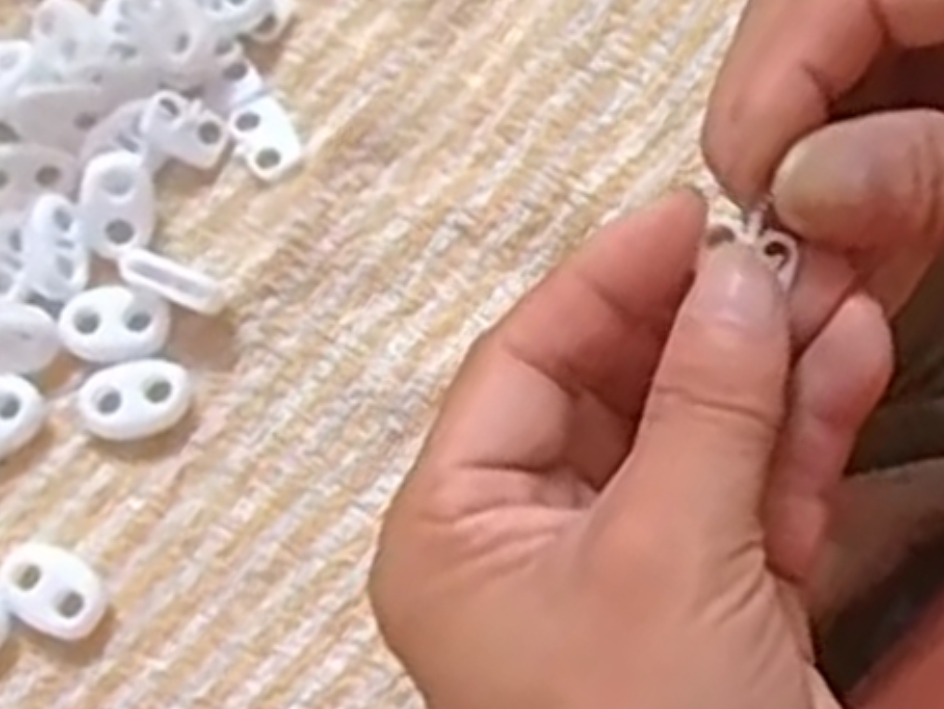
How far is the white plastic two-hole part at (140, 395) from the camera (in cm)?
33.7
